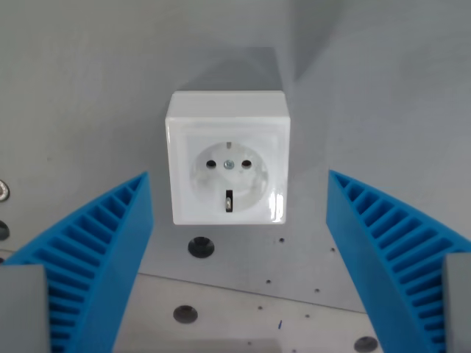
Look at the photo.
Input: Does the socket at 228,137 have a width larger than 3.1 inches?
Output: no
